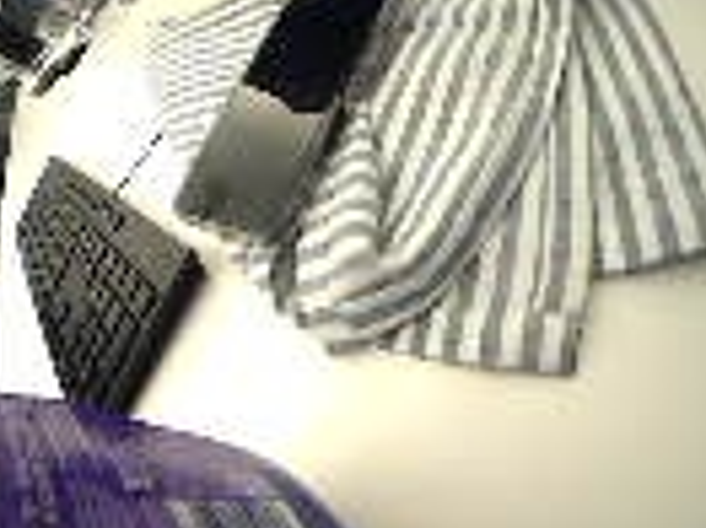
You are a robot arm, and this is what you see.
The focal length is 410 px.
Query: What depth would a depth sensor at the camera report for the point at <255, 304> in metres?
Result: roughly 0.187m
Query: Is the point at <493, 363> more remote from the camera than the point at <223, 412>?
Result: no
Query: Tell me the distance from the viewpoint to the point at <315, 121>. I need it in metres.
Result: roughly 0.183m
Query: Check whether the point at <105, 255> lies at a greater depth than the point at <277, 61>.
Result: yes
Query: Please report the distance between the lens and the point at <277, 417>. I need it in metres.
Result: roughly 0.158m
